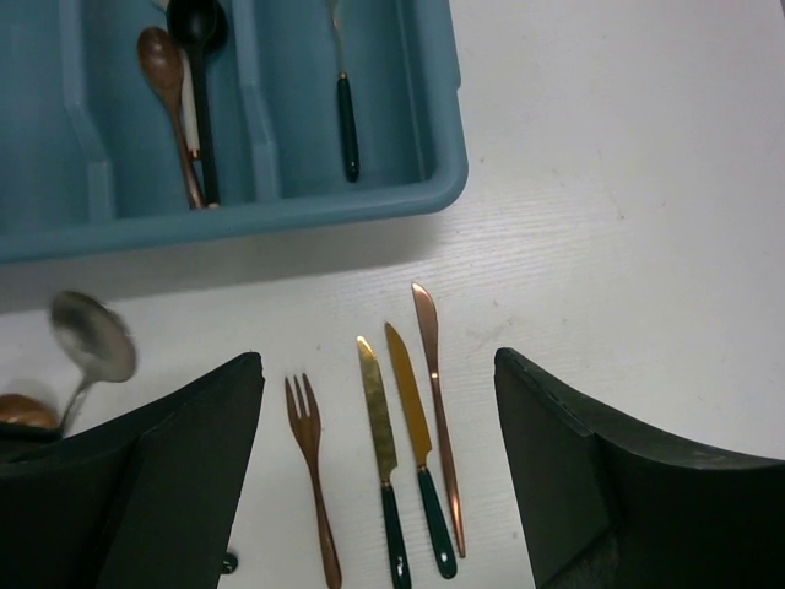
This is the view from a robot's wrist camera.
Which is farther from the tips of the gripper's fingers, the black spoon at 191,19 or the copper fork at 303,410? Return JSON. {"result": "black spoon"}
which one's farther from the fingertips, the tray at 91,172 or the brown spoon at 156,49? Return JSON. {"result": "brown spoon"}
